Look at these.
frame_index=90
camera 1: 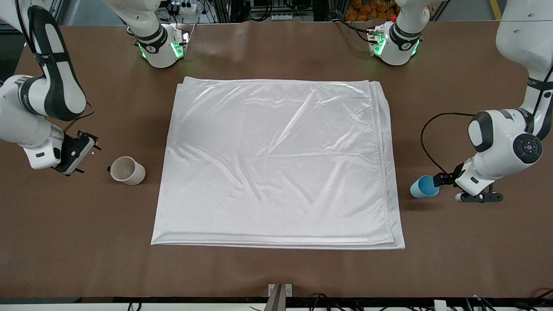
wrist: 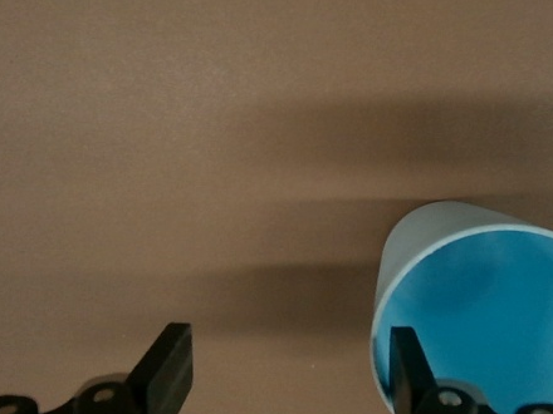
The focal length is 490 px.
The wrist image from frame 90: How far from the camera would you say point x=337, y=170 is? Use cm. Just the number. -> 21.7
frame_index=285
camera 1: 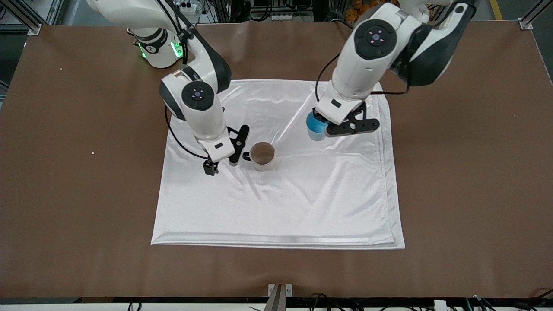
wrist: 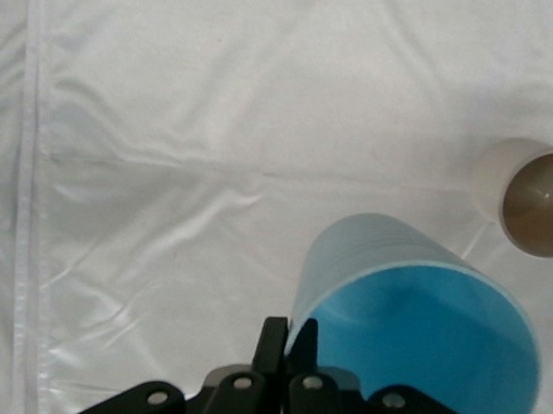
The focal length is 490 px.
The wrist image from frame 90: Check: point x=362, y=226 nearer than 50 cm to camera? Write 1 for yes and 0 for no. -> 1
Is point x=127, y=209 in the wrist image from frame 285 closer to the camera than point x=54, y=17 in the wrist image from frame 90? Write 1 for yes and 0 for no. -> 0
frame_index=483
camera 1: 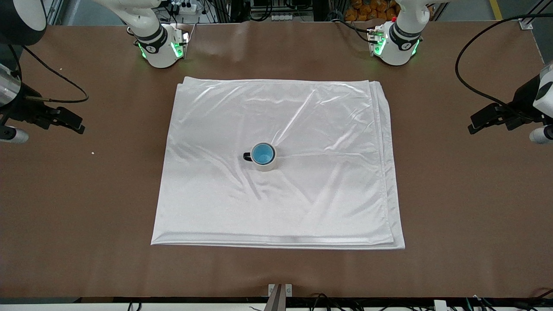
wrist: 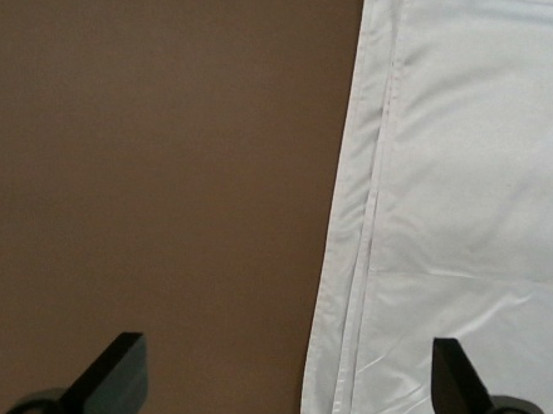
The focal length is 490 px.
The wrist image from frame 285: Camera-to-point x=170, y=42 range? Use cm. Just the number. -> 44.0
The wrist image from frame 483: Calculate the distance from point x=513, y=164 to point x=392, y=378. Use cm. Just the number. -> 31.3
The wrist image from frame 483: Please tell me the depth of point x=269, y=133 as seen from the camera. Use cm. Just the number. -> 58.6
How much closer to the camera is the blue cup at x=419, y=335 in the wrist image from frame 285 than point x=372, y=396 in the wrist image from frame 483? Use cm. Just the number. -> 43.5
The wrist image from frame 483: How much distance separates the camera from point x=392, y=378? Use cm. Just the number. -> 63.4
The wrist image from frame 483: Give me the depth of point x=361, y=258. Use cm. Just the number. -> 60.5
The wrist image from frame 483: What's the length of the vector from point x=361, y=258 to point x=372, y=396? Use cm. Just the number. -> 18.9
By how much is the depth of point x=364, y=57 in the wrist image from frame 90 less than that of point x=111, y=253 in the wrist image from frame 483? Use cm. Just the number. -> 41.9
